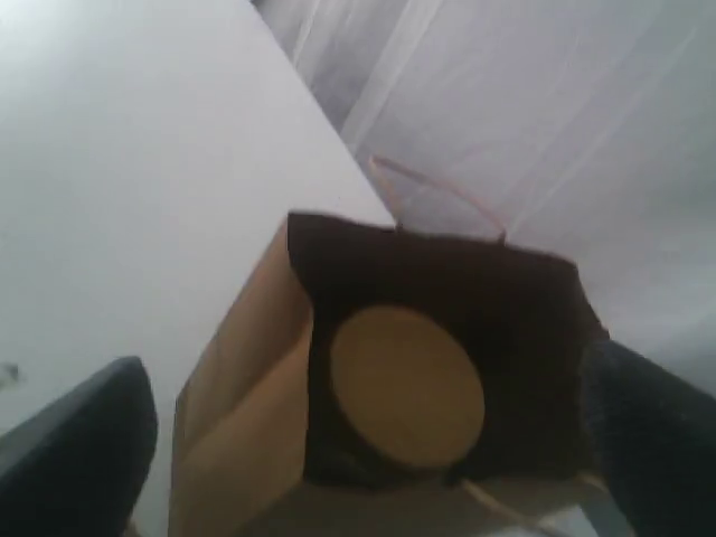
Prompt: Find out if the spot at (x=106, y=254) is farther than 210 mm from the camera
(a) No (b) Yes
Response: (b) Yes

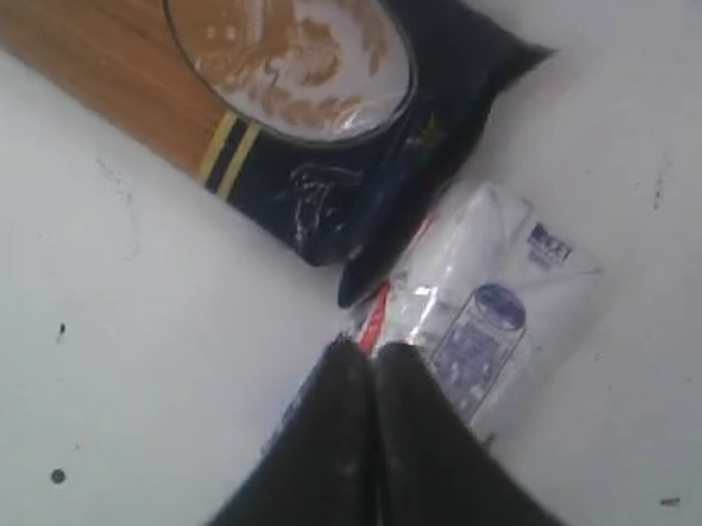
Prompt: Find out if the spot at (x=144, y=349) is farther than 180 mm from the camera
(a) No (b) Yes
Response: (b) Yes

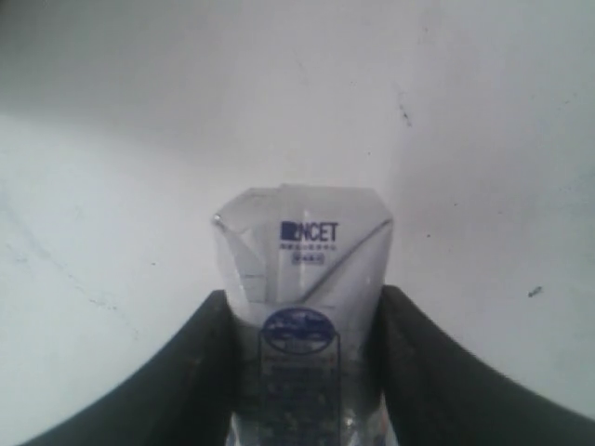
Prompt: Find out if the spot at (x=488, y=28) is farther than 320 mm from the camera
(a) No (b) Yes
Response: (a) No

